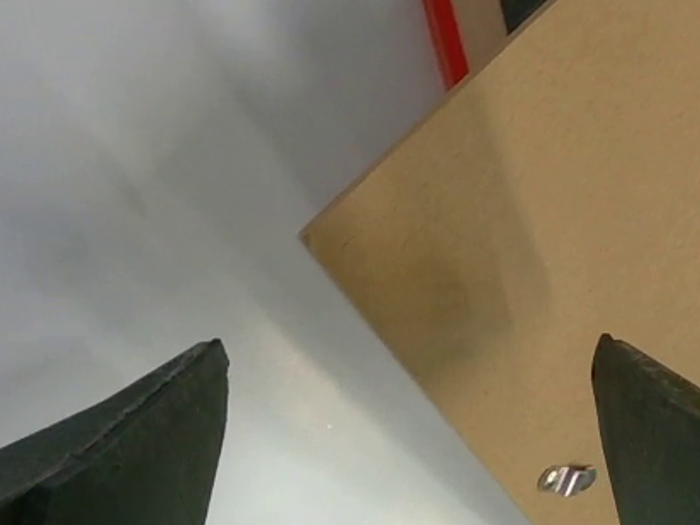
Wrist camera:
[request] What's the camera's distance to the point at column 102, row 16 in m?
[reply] ~0.160 m.
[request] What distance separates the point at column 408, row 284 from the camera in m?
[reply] ~0.141 m.
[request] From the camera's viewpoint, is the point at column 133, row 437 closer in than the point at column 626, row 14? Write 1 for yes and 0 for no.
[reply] 1
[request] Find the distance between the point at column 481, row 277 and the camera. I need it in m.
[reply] ~0.150 m.
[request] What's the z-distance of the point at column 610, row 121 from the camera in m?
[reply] ~0.153 m.
